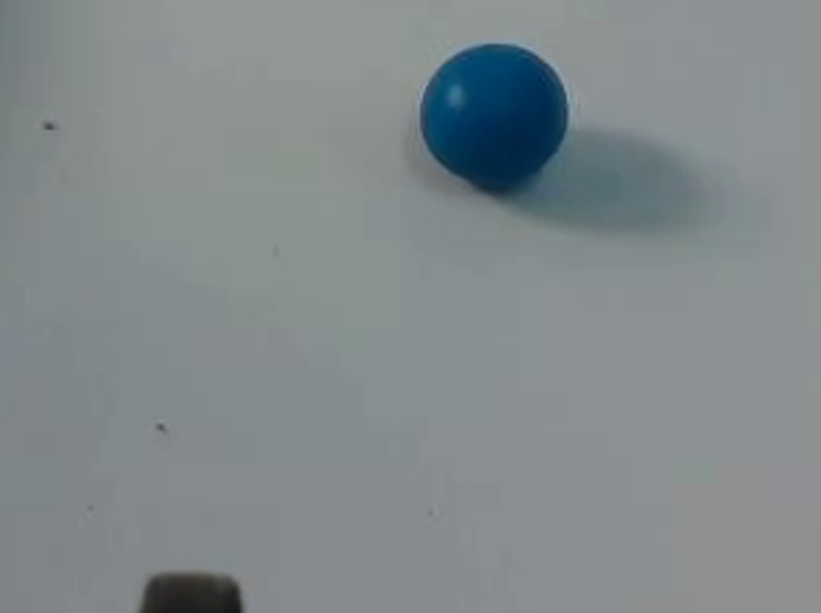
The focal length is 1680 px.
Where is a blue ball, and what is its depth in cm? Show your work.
Location: (496, 100)
Edges: (444, 164), (546, 63)
Span in pixels = sqrt((546 - 444)^2 + (164 - 63)^2) = 144 px
Real span: about 4.2 cm
Depth = focal length * real span / span in pixels = 1680 * 4.2 / 144 = 49.0 cm
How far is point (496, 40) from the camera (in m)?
0.561
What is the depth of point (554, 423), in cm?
46.0
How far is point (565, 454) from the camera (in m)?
0.454
